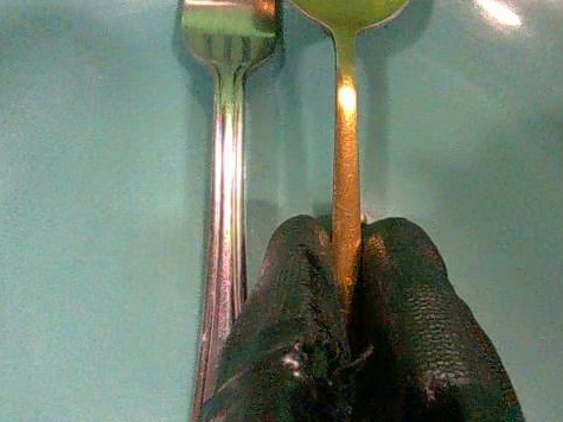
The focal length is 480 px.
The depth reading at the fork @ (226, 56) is 4.4in.
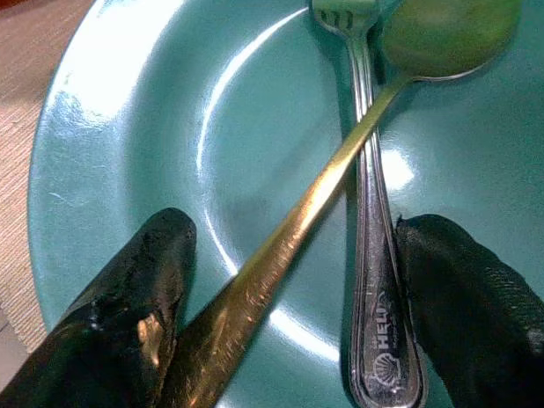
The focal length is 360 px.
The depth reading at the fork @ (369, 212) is 3.9in.
